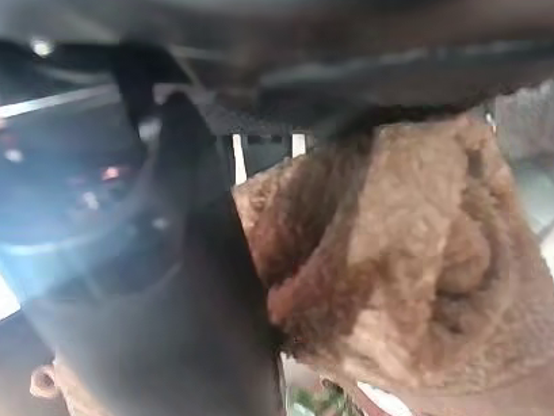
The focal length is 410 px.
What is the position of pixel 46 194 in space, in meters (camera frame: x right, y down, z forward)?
(-0.033, -0.002, 0.061)

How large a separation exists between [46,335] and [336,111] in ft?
0.21

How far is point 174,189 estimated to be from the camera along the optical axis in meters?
0.06

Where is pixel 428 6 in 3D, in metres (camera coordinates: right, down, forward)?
(0.018, -0.024, 0.050)

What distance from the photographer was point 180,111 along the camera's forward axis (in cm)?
6.3

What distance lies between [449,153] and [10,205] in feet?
0.23

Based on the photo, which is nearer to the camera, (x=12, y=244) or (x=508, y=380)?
(x=12, y=244)

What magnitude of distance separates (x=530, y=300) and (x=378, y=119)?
0.163ft

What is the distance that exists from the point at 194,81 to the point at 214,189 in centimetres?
1.7

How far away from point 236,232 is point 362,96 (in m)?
0.03

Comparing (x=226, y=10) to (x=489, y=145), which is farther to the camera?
(x=489, y=145)

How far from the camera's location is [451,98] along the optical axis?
0.214 feet

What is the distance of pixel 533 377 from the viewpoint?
3.38 inches

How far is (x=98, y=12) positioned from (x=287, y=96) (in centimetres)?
2.8

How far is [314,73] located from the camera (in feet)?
0.20

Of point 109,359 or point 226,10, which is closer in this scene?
point 226,10

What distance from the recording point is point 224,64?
60 millimetres

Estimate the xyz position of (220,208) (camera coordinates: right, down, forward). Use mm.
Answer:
(-10, 0, 72)

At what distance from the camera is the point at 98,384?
7.7 centimetres

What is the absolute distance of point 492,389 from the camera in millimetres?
84

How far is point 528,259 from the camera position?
81 mm
